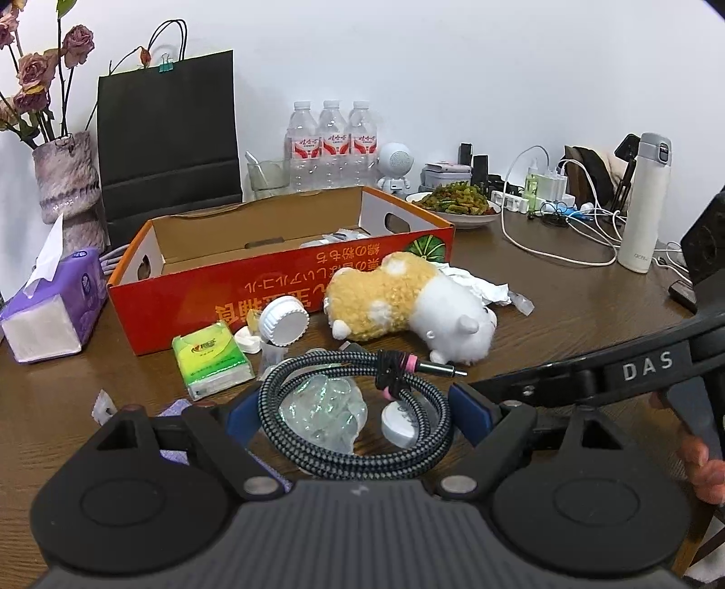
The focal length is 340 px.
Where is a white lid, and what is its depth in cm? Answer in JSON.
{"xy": [283, 320], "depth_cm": 25.9}
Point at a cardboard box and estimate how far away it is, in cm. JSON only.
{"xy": [192, 271], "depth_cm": 24.2}
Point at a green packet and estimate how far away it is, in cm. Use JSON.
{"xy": [210, 359], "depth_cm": 23.0}
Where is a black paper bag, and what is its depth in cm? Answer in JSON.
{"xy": [167, 132], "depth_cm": 44.7}
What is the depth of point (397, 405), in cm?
15.7
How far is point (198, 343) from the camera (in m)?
0.25
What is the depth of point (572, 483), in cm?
5.2
